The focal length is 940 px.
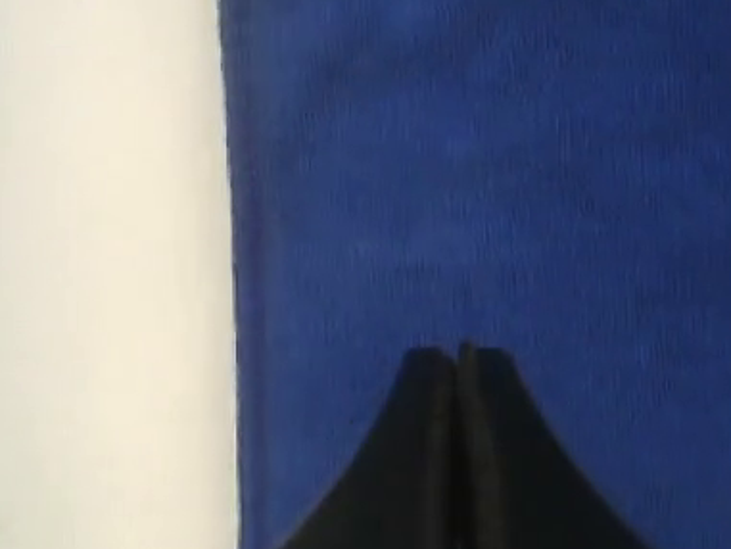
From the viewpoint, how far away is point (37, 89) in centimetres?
18.8

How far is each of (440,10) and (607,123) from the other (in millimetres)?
39

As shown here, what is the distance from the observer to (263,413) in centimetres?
20.3

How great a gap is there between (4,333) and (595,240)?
0.121 m

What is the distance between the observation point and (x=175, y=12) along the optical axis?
18.3 cm

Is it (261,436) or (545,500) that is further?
(261,436)

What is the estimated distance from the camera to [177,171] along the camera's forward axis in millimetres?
191

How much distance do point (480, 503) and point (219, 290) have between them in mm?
120

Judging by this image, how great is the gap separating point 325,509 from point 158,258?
0.121 m

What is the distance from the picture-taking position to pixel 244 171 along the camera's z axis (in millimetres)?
190

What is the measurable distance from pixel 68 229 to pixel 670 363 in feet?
0.409

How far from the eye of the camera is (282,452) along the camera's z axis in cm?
20.4

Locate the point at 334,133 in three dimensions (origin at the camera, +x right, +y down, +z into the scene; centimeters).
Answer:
(-0.6, -2.8, 18.6)

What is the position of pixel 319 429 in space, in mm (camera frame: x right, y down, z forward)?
(-9, 32, 202)

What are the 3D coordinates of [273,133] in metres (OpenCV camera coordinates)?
(-0.018, -0.028, 0.187)

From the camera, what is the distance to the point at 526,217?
0.611 ft

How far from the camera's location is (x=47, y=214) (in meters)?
0.195

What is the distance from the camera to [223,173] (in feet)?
0.625

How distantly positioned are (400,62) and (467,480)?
4.24 inches
